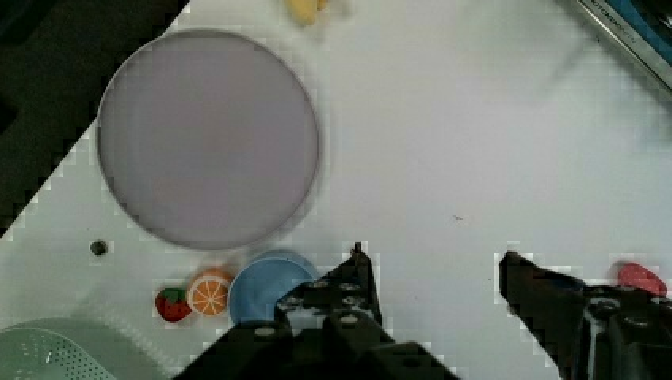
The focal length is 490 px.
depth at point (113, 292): 52.7cm
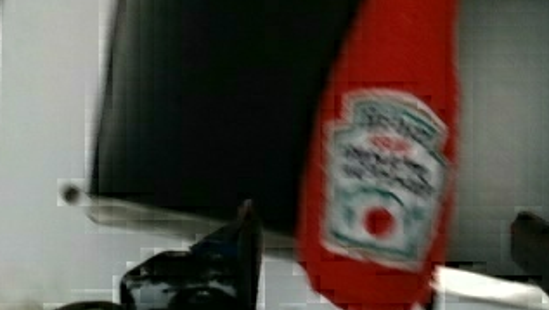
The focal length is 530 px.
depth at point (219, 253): 12.6cm
